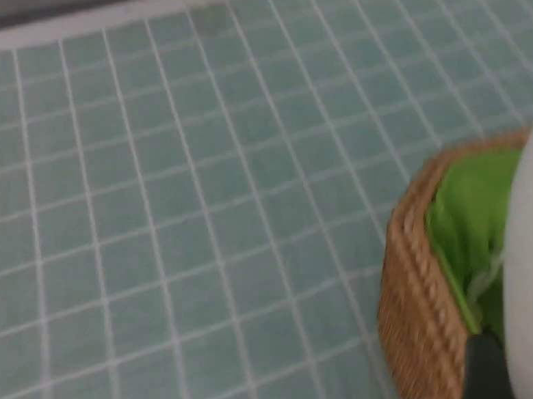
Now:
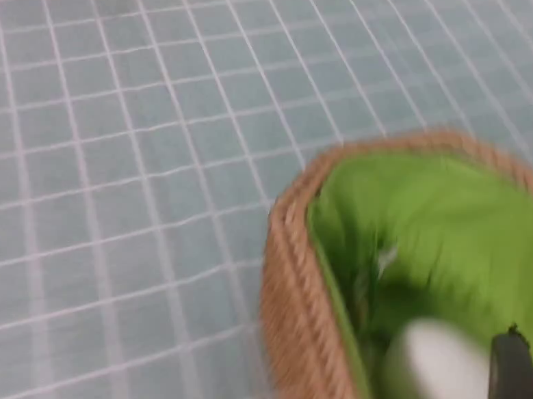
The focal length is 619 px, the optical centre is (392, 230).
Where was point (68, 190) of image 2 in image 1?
[189, 213]
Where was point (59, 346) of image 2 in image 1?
[198, 365]
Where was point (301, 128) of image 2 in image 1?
[399, 132]
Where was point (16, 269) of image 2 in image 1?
[150, 293]
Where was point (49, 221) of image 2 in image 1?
[175, 244]
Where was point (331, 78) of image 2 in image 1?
[423, 77]
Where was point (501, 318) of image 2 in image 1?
out of view
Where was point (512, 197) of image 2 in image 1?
out of view
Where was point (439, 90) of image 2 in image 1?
out of view
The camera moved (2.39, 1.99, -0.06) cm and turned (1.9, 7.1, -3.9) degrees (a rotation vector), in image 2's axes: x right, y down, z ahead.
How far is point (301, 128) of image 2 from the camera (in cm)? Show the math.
Match in image 1: (399, 132)
Lens distortion: small
With the camera's turn undone = (399, 132) rotated by (-1.9, -7.1, 3.9) degrees = (328, 151)
Disparity in x = 328 - 301 = 27 px
Pixels from centre = 328 - 392 = -64 px
Depth = (focal length * move right - pixels from centre * move ahead) / disparity = (619 * 2.39 - (-64) * (-0.06)) / 27 = (1479.41 - 3.84) / 27 = 1475.57 / 27 = 54.7 cm
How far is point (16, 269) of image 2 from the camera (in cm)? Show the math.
Match in image 1: (150, 293)
Lens distortion: small
With the camera's turn undone = (150, 293) rotated by (-1.9, -7.1, 3.9) degrees = (51, 298)
Disparity in x = 51 - 16 = 35 px
Pixels from centre = 51 - 392 = -341 px
Depth = (focal length * move right - pixels from centre * move ahead) / disparity = (619 * 2.39 - (-341) * (-0.06)) / 35 = (1479.41 - 20.46) / 35 = 1458.95 / 35 = 41.7 cm
